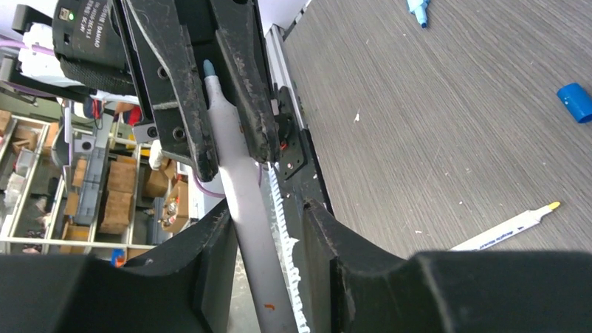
approach-axis distance from the gripper tips to the blue cap near x=573, y=96: 5 in
the white pen near x=523, y=221 camera range: 11 in
lateral correction for the blue cap near x=573, y=96: right
the white pen near x=523, y=221 left or right of hand: right
